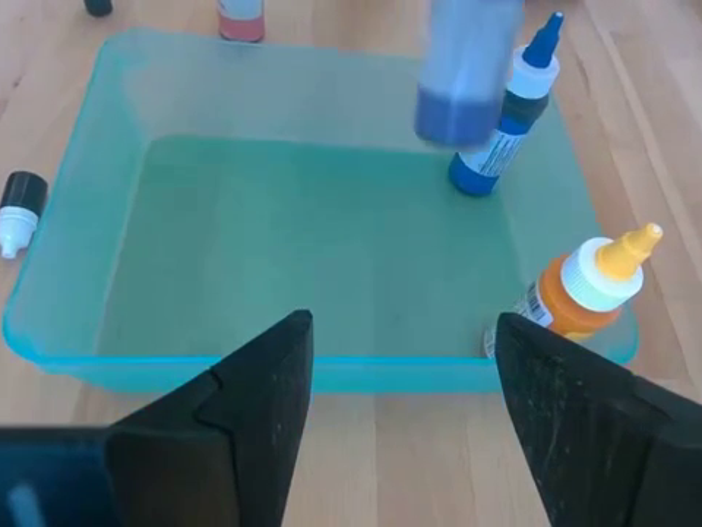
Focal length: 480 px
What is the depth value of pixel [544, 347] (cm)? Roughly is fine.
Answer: 9cm
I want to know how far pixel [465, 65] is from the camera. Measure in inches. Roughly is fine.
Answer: 7in
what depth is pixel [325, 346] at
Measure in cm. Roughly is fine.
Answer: 25cm
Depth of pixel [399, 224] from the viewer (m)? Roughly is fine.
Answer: 0.30m
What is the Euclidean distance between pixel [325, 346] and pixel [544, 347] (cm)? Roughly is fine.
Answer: 18cm
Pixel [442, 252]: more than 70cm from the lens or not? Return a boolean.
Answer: False
